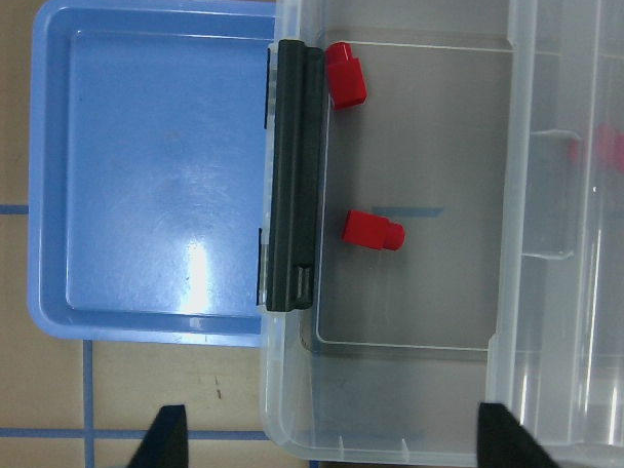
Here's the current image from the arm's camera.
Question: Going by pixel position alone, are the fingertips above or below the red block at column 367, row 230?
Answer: below

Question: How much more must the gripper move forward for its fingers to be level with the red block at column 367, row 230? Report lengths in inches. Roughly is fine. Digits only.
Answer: 12

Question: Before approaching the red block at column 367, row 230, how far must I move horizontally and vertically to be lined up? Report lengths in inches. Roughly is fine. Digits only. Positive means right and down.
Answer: 2, -1

